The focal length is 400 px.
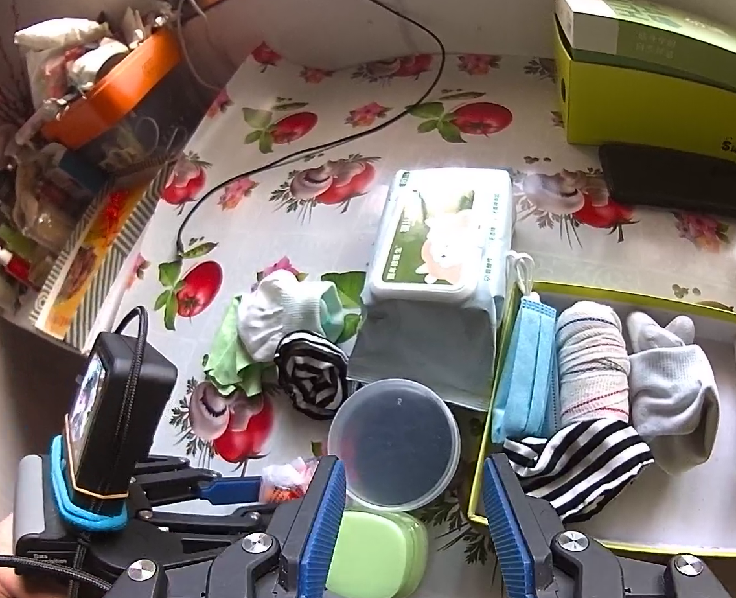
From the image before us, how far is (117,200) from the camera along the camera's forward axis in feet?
2.00

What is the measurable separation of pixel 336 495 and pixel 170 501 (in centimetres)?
16.9

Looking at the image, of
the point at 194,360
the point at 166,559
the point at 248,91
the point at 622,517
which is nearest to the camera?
the point at 166,559

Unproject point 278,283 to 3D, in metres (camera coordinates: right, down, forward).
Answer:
(-0.069, -0.013, 0.301)

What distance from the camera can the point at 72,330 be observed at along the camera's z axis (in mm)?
437

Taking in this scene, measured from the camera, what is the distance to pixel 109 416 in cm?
12.8

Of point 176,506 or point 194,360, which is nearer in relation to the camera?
point 176,506

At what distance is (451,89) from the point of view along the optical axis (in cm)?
44.7

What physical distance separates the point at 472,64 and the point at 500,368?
44.3cm

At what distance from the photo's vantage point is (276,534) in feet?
0.27

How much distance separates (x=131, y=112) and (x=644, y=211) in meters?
0.70

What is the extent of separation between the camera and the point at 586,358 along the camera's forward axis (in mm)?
195

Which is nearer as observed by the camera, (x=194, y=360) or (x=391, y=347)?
(x=391, y=347)

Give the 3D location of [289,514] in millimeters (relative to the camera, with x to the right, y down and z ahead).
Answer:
(-21, 53, 89)

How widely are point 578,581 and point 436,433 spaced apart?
13.8cm

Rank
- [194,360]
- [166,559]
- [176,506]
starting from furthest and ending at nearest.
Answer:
1. [194,360]
2. [176,506]
3. [166,559]

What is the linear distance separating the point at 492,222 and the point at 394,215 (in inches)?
2.59

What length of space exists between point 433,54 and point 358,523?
1.853 feet

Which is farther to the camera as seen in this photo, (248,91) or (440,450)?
(248,91)

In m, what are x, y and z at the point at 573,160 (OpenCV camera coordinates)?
(0.189, -0.140, 0.330)

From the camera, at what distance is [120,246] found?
1.641 feet

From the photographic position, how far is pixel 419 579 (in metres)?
0.18

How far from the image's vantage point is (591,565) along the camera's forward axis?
57 millimetres
